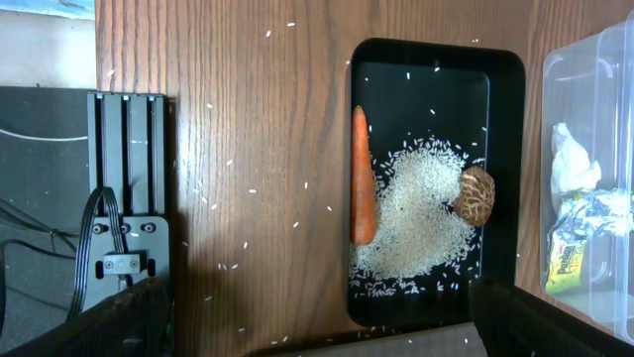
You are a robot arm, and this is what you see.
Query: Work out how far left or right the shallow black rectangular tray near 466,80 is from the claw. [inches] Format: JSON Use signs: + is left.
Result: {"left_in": -6.3}
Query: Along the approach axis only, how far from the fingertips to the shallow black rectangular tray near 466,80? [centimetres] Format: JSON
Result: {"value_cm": 29.0}
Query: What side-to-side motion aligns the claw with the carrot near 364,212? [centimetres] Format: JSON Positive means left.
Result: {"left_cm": -4.3}
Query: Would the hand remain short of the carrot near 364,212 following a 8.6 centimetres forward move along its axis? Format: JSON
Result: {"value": true}
